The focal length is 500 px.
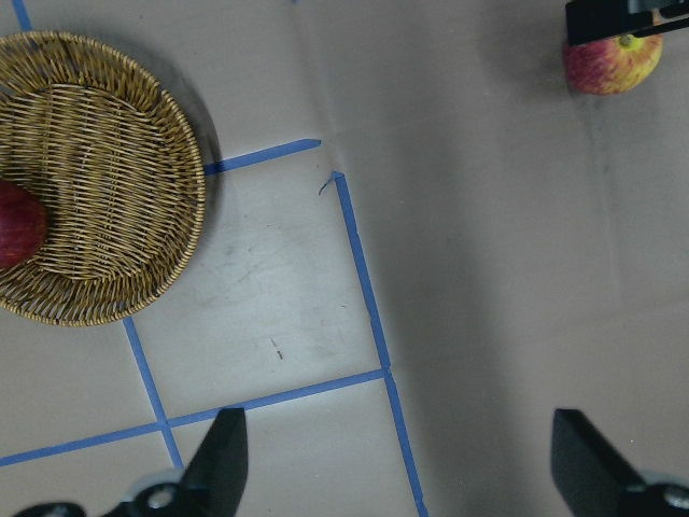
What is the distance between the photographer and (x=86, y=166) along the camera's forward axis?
45.0cm

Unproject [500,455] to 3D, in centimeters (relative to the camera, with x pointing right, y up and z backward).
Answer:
(15.7, -20.5, -51.7)

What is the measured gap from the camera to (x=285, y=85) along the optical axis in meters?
0.446

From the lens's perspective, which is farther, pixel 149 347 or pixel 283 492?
pixel 283 492

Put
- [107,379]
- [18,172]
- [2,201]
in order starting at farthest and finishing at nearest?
[107,379] → [18,172] → [2,201]

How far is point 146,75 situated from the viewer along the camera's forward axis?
40.4cm

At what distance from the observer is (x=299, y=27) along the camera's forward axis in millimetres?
437

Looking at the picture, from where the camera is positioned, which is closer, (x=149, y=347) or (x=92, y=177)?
(x=92, y=177)

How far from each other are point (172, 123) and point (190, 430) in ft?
0.994

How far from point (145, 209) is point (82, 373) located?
0.595 ft

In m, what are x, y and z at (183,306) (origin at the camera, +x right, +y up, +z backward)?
(-0.161, -0.047, -0.483)

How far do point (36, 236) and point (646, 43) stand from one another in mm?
521

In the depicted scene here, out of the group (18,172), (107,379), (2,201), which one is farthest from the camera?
(107,379)

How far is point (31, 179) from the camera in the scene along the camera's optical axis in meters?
0.453

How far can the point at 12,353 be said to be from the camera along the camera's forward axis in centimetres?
49.1

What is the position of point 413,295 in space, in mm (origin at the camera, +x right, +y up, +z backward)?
(63, -37, -484)

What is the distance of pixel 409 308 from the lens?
0.486m

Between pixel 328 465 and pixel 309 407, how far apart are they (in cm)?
6.8

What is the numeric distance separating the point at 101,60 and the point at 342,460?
435mm

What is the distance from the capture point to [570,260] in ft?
1.571

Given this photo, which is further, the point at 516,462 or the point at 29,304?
the point at 516,462

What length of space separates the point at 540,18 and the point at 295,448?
47.1cm

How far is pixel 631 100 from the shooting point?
0.453m
